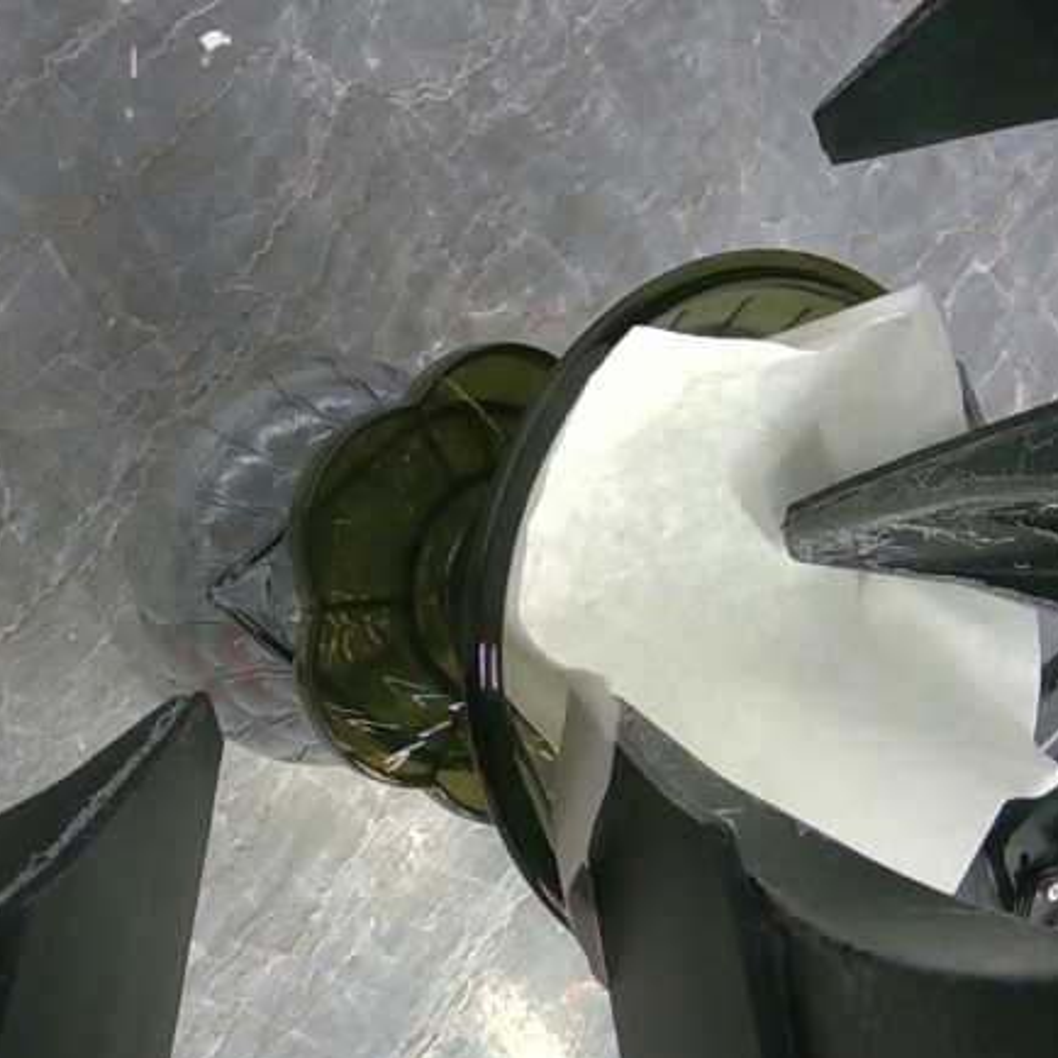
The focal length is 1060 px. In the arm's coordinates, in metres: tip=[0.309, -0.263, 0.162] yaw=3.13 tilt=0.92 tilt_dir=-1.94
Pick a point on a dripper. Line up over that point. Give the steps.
Dripper: at (396, 586)
Going straight down, the gripper lands at: (266, 673)
Gap right in the picture ≈ 0.021 m
Gap up in the picture ≈ 0.016 m
Picture right, in the arm's axes = (cos(yaw), sin(yaw)) = (cos(3.13), sin(3.13)) = (-1.000, 0.012)
Picture up, in the arm's axes = (-sin(yaw), cos(yaw)) = (-0.012, -1.000)
Move = gap right × picture right + gap up × picture up = 0.021 × (-1.000, 0.012) + 0.016 × (-0.012, -1.000) = (-0.021, -0.016) m
New position = tip + move = (0.309, -0.263) + (-0.021, -0.016) = (0.288, -0.279) m
Length of the move = √((-0.021)² + (-0.016)²) = 0.026 m
Already lined up (within 0.02 m)? 0.026 ≥ 0.02, so no
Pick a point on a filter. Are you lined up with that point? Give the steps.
Filter: at (722, 586)
Going straight down, the gripper lands at: (266, 673)
Gap right in the picture ≈ 0.052 m
Gap up in the picture ≈ 0.018 m
Picture right, in the arm's axes = (cos(yaw), sin(yaw)) = (cos(3.13), sin(3.13)) = (-1.000, 0.012)
Picture up, in the arm's axes = (-sin(yaw), cos(yaw)) = (-0.012, -1.000)
Move = gap right × picture right + gap up × picture up = 0.052 × (-1.000, 0.012) + 0.018 × (-0.012, -1.000) = (-0.052, -0.017) m
New position = tip + move = (0.309, -0.263) + (-0.052, -0.017) = (0.257, -0.280) m
Length of the move = √((-0.052)² + (-0.017)²) = 0.055 m
Lined up (within 0.02 m)? 0.055 ≥ 0.02, so no
